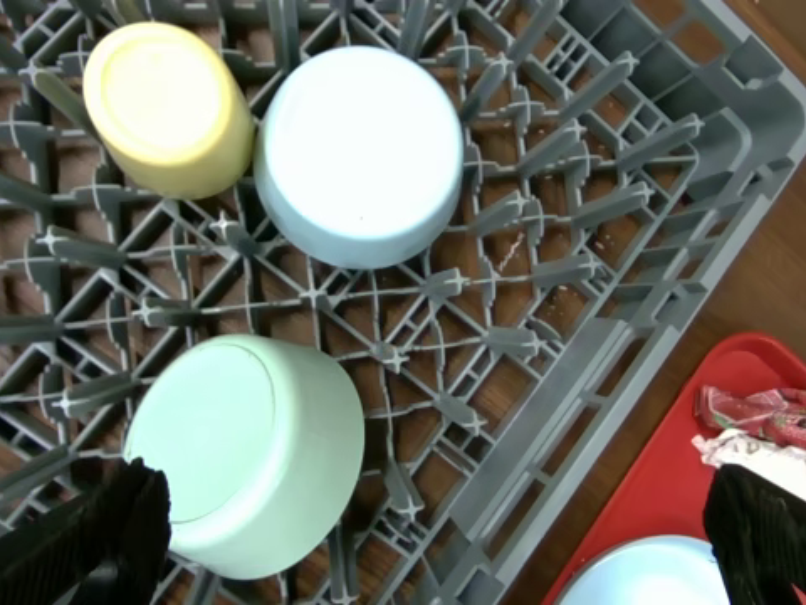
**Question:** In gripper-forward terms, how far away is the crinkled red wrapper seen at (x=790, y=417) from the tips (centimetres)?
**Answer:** The crinkled red wrapper seen at (x=790, y=417): 25.5 centimetres.

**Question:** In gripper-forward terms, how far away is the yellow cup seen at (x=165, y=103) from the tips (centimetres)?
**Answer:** The yellow cup seen at (x=165, y=103): 16.3 centimetres.

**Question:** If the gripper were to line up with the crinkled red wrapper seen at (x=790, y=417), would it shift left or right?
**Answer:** Looks like right.

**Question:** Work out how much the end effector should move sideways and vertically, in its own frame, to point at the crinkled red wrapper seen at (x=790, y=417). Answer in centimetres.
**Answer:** Shift 26.5 centimetres right and 18.2 centimetres down.

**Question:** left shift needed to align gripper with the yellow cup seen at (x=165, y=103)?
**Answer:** yes

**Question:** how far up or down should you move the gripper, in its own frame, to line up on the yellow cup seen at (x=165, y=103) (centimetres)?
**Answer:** Shift 4.8 centimetres up.

